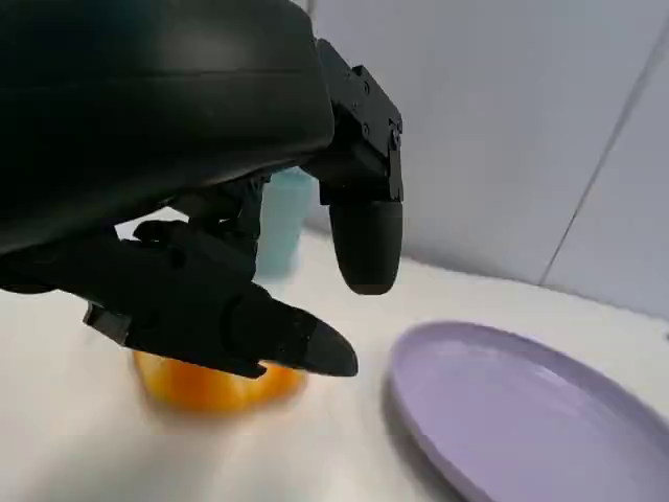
lens-to-surface at <620, 45> distance (centimetres) ... 44.6
the surface at <624, 288> z distance from camera (centimetres) ... 55.7
more distant of the surface at <652, 333> / the plate at <523, 419> ... surface at <652, 333>
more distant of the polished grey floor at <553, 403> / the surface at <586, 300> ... can't see any polished grey floor
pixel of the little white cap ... not in frame
